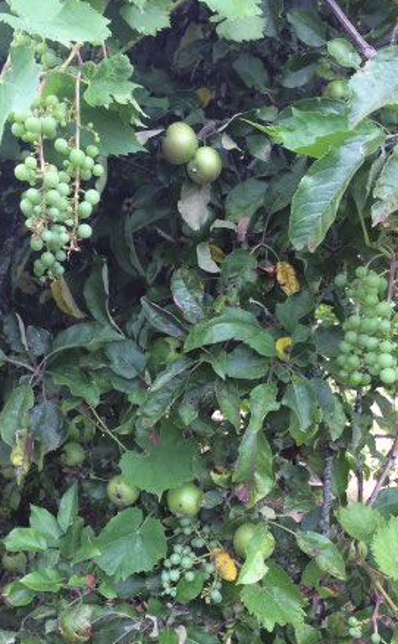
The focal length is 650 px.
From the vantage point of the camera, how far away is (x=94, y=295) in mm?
1241

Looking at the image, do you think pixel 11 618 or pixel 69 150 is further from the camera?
pixel 11 618

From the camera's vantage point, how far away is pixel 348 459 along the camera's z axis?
1306 mm

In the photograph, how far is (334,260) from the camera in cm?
116

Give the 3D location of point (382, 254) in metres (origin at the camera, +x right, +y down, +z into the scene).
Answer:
(0.30, -0.11, 1.07)

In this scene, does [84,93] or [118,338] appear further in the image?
[118,338]

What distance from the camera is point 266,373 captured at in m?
1.16

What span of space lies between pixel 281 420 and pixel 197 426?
0.15 meters

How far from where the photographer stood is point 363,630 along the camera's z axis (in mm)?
1236

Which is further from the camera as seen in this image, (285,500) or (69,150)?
(285,500)

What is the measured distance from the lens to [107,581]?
1161mm

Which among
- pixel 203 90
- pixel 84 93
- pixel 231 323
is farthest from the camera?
pixel 203 90

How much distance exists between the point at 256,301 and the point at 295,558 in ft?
1.70

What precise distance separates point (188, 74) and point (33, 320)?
64 centimetres

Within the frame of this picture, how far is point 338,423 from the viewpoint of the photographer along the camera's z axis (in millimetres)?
1111

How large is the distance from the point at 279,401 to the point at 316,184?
44 centimetres

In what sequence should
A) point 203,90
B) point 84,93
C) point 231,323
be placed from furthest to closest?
point 203,90
point 231,323
point 84,93

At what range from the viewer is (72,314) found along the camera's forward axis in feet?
4.15

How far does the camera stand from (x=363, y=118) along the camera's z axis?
82 cm

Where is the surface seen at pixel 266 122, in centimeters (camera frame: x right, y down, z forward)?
(12, -36, 119)

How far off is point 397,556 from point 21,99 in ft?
2.82

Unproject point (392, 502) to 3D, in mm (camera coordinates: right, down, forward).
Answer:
(380, 355, 1267)

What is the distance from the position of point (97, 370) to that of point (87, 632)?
0.47 meters
